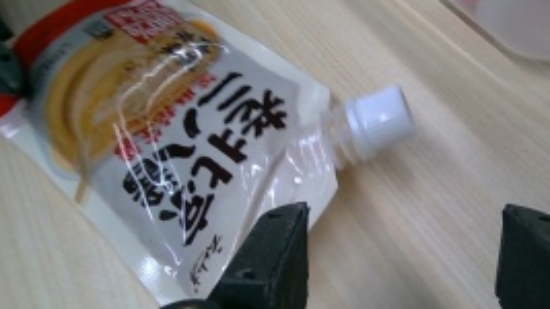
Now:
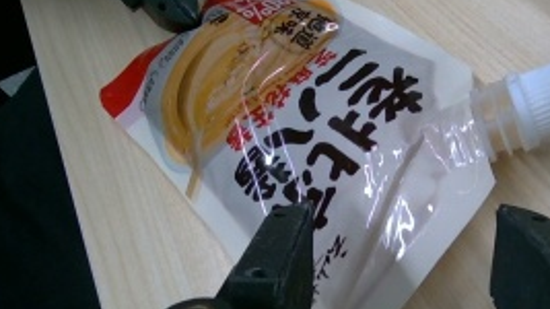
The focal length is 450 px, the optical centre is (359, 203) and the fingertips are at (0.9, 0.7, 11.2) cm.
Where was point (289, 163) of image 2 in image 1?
[175, 174]
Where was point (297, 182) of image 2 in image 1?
[183, 190]
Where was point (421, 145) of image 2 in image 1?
[282, 157]
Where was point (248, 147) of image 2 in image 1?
[137, 159]
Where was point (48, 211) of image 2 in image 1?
out of view
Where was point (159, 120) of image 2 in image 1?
[44, 128]
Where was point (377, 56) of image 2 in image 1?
[253, 79]
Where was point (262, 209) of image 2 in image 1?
[149, 214]
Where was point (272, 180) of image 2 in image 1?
[160, 189]
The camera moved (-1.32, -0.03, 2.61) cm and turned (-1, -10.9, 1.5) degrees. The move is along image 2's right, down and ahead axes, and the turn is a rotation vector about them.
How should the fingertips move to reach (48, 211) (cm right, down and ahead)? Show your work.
Same point in image 1: out of view, so can't triangulate
Estimated depth ≈ 25.9 cm
Right of the camera ≈ -18.1 cm
Down from the camera ≈ 0.4 cm
Offset = (right, down, depth) - fingertips = (-18.1, 0.4, 25.9) - (0.9, 0.7, 11.2) = (-19.0, -0.3, 14.7) cm
Between the fingers? no
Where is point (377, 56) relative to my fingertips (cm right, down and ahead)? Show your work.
Same point in image 1: (253, 79)
Lens distortion: small
Without the rotation = (253, 79) rotated by (1, 10.9, -1.5) degrees = (337, 76)
Disparity in x = 337 - 377 = -40 px
Pixels from centre = 337 - 359 = -22 px
Depth = (focal length · move right - pixels from centre · move ahead) / disparity = (450 · (-1.32) - (-22) · 2.61) / (-40) = (-594 - (-57.42)) / (-40) = -536.58 / (-40) = 13.4 cm
Right of the camera = (x - centre x) · depth / focal length = (377 - 359) · 13.4 / 450 = 0.5 cm
Down from the camera = (y - centre y) · depth / focal length = (56 - 203) · 13.4 / 450 = -4.4 cm
Offset = (right, down, depth) - fingertips = (0.5, -4.4, 13.4) - (0.9, 0.7, 11.2) = (-0.4, -5.1, 2.2) cm
Between the fingers? no
